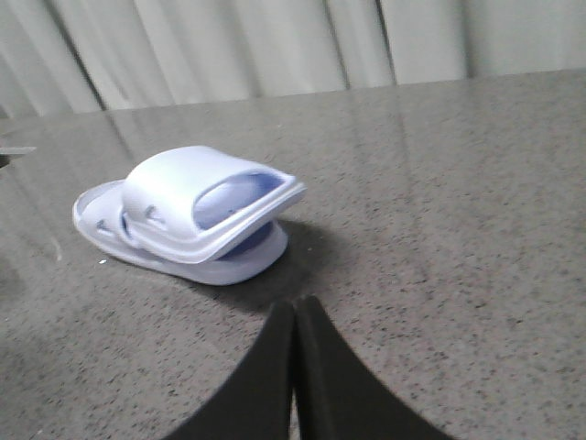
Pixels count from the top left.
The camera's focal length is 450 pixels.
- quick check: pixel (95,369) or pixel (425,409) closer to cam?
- Pixel (425,409)
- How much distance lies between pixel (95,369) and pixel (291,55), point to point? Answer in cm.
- 53.5 cm
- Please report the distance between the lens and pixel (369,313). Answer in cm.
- 28.0 cm
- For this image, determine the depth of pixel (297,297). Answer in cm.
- 31.0 cm
